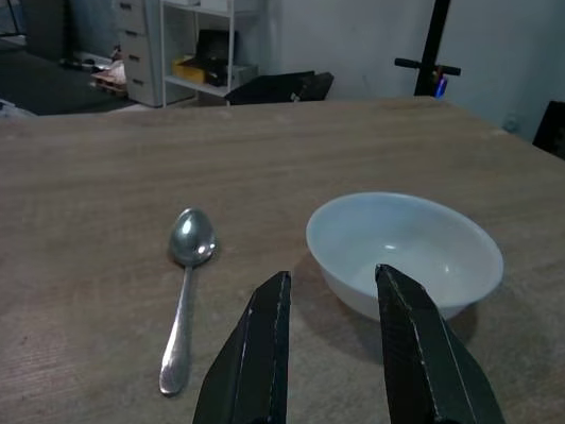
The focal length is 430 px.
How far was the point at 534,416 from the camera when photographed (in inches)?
9.58

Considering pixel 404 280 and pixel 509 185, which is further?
pixel 509 185

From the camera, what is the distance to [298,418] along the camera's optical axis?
0.235 metres

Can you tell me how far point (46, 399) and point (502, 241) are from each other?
1.254 feet

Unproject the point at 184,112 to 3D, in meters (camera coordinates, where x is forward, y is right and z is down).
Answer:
(0.678, -0.146, -0.149)

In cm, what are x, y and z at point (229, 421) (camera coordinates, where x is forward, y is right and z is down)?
(6.6, -0.8, 3.2)

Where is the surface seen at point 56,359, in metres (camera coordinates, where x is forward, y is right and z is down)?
(0.262, -0.132, 0.087)

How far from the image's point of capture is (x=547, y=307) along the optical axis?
326 mm

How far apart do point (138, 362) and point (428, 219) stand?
0.815 ft

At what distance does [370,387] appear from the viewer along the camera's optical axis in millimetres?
255

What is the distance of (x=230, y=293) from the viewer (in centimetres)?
32.2

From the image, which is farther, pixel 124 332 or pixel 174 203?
pixel 174 203

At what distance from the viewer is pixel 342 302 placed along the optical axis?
1.048ft

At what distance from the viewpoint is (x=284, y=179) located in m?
0.500

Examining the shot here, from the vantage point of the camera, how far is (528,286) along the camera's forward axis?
0.348m

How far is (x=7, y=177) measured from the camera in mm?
462

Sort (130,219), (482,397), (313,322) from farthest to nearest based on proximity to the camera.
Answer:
(130,219), (313,322), (482,397)

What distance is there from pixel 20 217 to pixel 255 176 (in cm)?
23.0

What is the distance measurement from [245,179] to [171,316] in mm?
225

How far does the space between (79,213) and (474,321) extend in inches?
13.65

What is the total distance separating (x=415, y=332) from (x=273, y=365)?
0.026 metres

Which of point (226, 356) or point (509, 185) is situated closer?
point (226, 356)

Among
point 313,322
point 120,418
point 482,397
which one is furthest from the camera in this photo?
point 313,322
